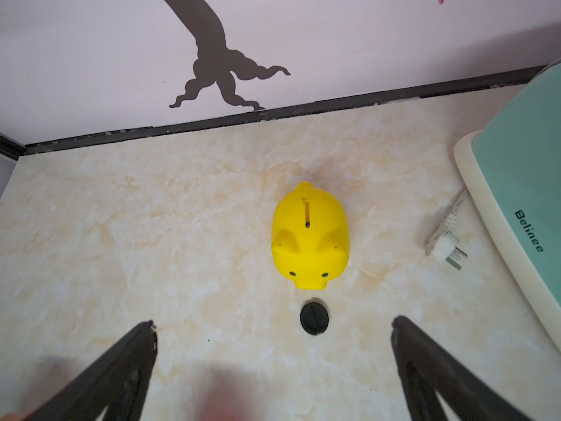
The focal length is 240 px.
the loose black plug - width: 4 cm.
farthest of the loose black plug and the mint-green toaster: The loose black plug.
estimated 3D distance, the yellow piggy bank at x=310, y=235 to the mint-green toaster at x=554, y=211: 23 cm.
